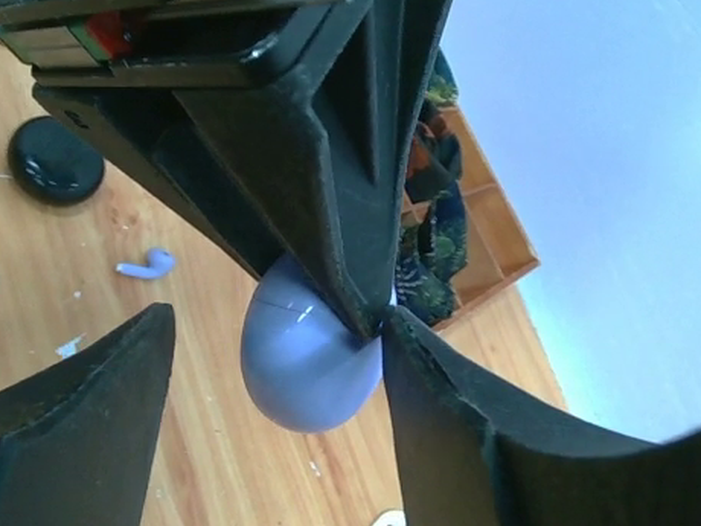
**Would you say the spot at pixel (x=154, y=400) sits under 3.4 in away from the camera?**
No

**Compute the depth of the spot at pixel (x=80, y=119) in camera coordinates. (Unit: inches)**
Around 4 in.

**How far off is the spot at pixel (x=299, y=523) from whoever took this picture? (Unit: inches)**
Its depth is about 13 in.

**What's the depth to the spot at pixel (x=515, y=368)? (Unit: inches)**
It's roughly 23 in from the lens.

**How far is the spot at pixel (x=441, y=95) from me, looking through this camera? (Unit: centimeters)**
It's about 58 cm away.

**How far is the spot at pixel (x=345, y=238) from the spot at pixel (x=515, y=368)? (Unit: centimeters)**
Close to 49 cm.

